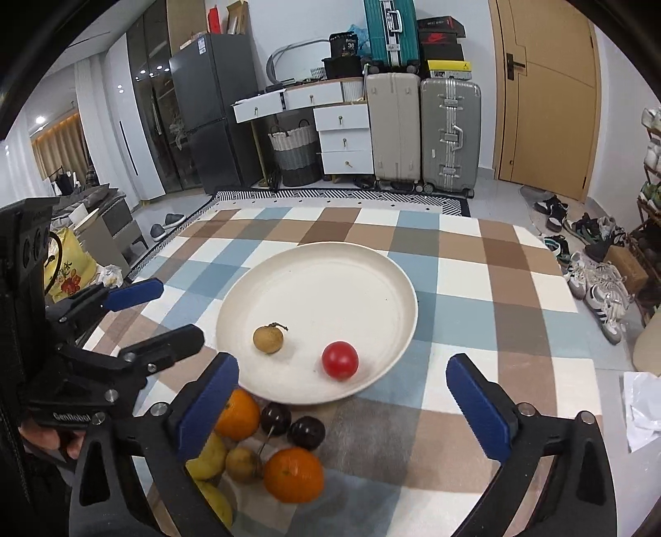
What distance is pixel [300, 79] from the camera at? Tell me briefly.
Approximately 1.60m.

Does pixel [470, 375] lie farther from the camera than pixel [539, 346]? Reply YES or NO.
NO.

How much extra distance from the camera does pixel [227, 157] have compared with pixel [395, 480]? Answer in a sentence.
It's 1.69m deeper.

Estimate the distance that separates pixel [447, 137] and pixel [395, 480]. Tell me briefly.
About 1.72m apart.

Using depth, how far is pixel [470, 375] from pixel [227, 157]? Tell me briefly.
About 2.36m, straight-line.

